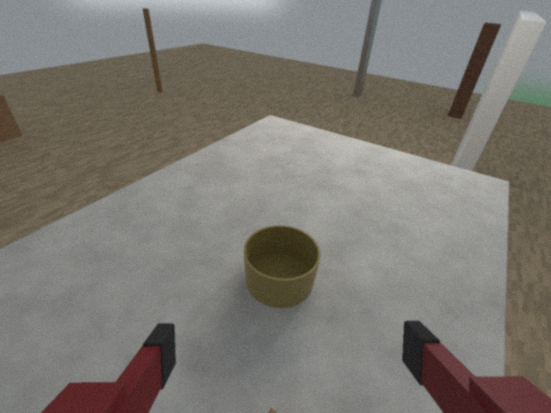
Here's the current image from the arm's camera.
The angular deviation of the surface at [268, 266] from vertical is 90 deg.
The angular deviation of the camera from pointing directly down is 53 deg.
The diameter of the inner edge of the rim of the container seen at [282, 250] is 82 millimeters.
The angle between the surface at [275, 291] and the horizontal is 88 deg.
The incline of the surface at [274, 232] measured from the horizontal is 88 deg.
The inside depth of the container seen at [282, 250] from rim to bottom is 46 millimeters.
